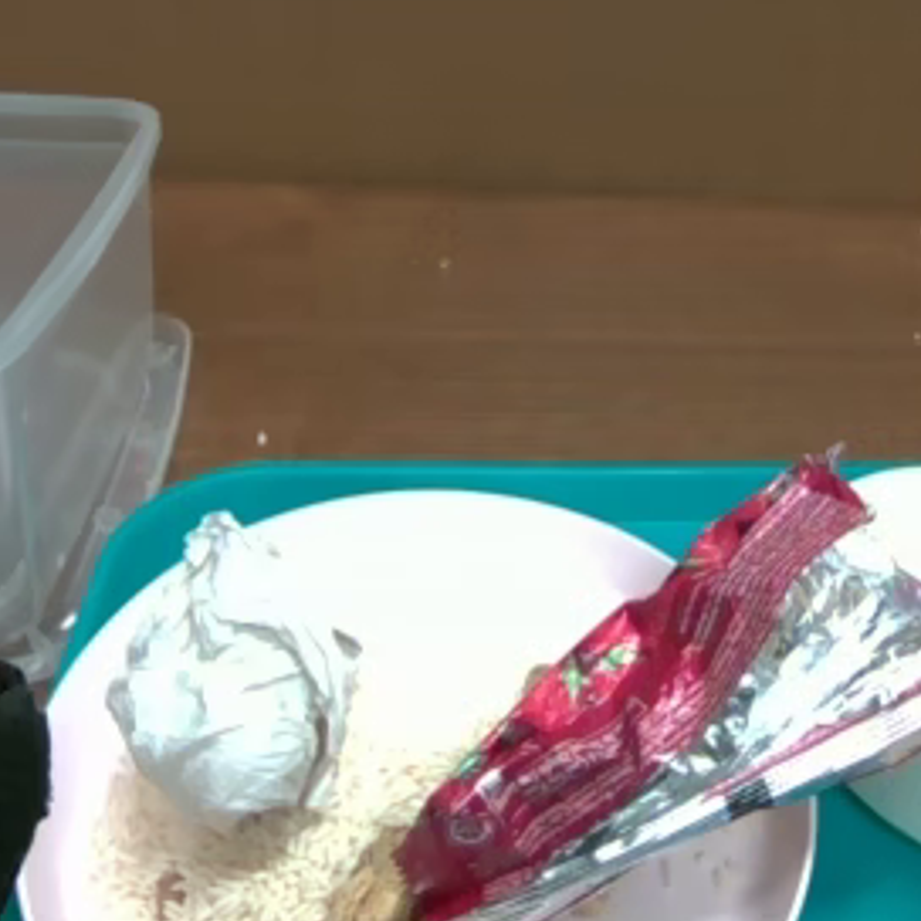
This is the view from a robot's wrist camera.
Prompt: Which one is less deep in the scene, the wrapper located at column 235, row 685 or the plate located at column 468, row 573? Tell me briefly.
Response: The wrapper is closest.

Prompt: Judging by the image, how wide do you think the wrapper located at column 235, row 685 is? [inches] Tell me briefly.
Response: About 2.0 in across.

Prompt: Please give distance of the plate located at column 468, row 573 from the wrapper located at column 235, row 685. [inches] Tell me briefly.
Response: roughly 4.1 in

